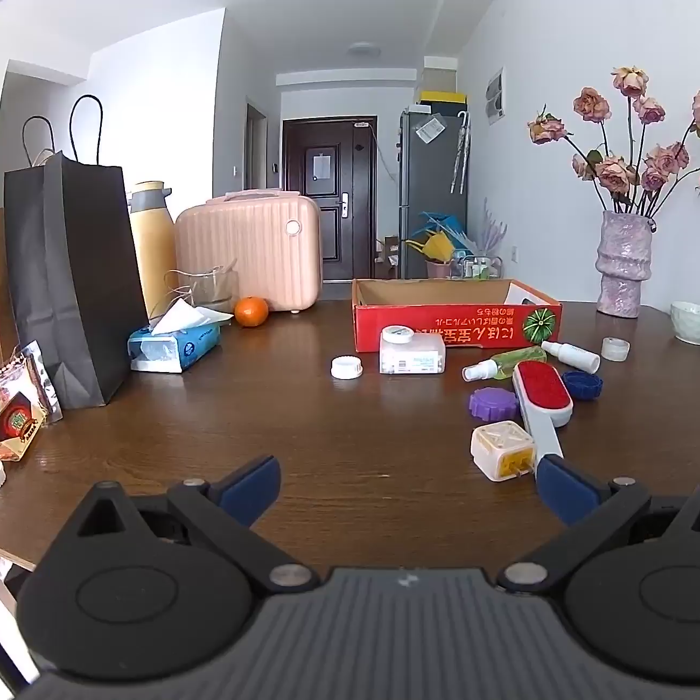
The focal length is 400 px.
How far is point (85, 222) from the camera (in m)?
0.377
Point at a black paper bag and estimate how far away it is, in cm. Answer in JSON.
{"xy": [73, 268], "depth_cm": 34.5}
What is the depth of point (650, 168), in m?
0.645
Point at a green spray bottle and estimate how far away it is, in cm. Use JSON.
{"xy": [506, 362], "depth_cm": 50.2}
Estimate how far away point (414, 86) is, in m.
4.099
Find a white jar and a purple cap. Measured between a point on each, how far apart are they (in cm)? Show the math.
White jar: pixel (412, 351), depth ~ 50.7 cm
Purple cap: pixel (492, 403), depth ~ 41.6 cm
Gap across the image ~ 10.1 cm
Depth gap = 50.7 - 41.6 = 9.1 cm
Distance = sqrt(gap across the image**2 + depth gap**2) = sqrt(10.1**2 + 9.1**2) = 13.6 cm
